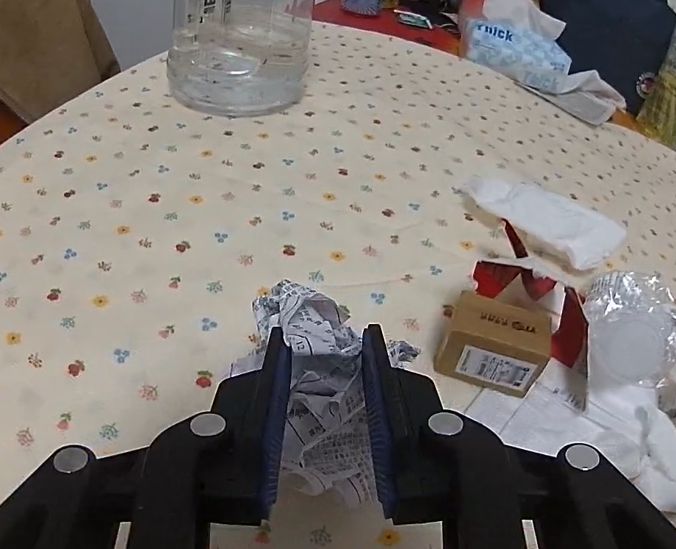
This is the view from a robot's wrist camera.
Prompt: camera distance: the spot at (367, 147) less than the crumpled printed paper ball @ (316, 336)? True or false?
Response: False

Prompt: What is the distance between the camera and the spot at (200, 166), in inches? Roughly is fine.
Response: 11 in

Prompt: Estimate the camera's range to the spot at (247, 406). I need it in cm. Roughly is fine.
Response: 9 cm

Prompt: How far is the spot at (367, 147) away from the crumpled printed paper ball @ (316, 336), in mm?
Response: 238 mm

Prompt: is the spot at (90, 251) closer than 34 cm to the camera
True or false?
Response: True

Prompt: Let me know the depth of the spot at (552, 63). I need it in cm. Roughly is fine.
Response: 48 cm

